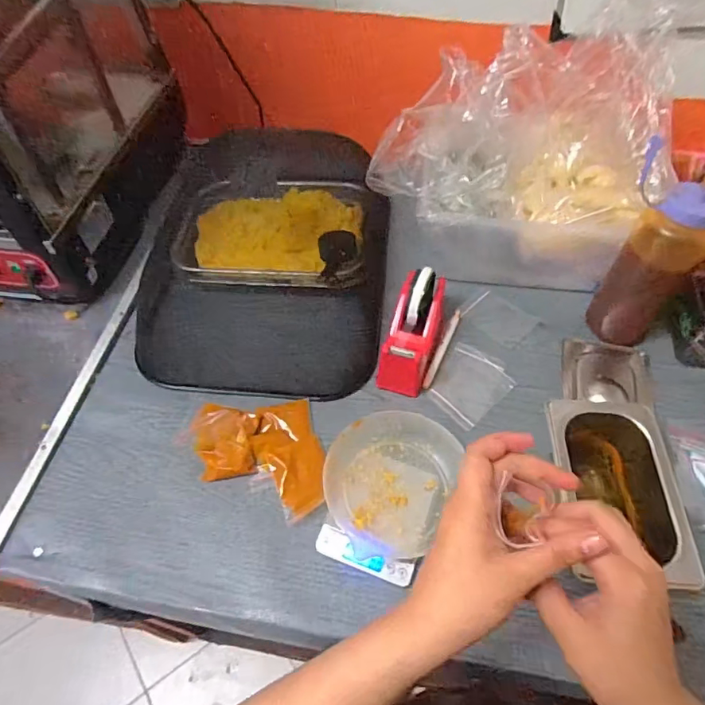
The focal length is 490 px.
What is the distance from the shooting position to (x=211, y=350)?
2.265 feet

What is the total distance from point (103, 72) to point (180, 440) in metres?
0.559

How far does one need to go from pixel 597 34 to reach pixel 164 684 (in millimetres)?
1449

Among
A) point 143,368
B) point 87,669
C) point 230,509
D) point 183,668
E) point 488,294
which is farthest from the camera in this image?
point 87,669

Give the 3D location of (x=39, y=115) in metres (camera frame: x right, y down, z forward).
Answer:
(-0.398, -0.301, 0.628)

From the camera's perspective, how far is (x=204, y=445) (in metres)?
0.590

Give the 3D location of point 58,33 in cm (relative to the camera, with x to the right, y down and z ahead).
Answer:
(-38.8, -42.2, 65.3)

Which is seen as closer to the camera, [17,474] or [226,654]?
[17,474]

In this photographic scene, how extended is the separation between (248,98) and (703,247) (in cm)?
86.3

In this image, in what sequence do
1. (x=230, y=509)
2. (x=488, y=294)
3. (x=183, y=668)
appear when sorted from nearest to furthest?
(x=230, y=509), (x=488, y=294), (x=183, y=668)

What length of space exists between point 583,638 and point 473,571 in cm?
7.2

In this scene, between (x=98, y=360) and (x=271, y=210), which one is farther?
(x=271, y=210)

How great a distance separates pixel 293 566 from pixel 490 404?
0.307 metres

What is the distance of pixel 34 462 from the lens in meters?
0.589

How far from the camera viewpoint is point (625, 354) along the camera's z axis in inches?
26.47

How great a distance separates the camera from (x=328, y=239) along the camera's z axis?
72.5cm

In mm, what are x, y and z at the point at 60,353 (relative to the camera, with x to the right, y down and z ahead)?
(-404, 2, 685)

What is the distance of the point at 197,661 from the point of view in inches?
45.14

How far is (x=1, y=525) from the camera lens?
1.794 feet

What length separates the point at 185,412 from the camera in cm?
63.5

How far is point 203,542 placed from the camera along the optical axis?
549mm

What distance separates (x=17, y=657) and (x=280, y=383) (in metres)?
1.146

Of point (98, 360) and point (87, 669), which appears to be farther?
point (87, 669)
